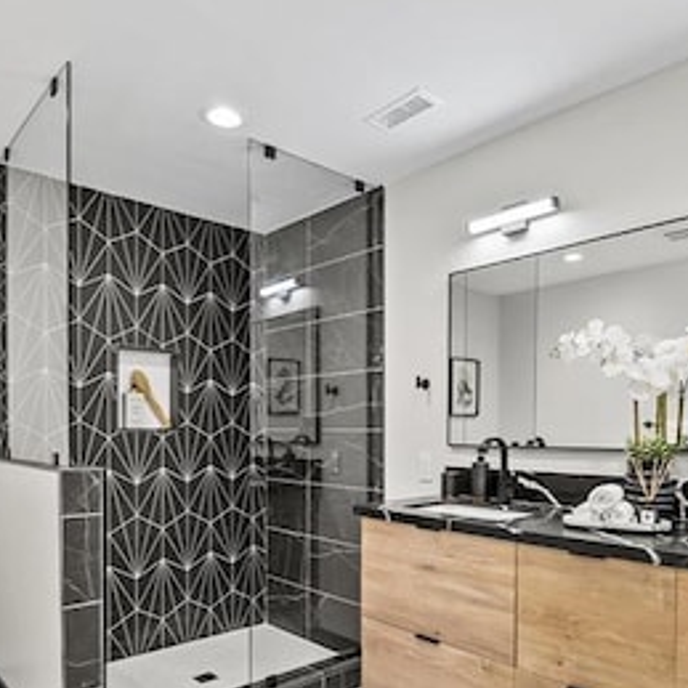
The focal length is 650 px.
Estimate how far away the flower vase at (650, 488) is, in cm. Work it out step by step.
Opposite edges: (654, 453), (654, 522)
Actual size ≈ 22.8 cm
Size in the image = 522 − 453 = 69 px
Depth = focal length × actual size ÷ size in the image = 650 × 22.8 ÷ 69 = 214.8 cm
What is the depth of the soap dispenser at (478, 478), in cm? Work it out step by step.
Opposite edges: (480, 449), (479, 502)
Actual size ≈ 22.5 cm
Size in the image = √((480 − 479)² + (502 − 449)²) = 53 px
Depth = focal length × actual size ÷ size in the image = 650 × 22.5 ÷ 53 = 275.9 cm
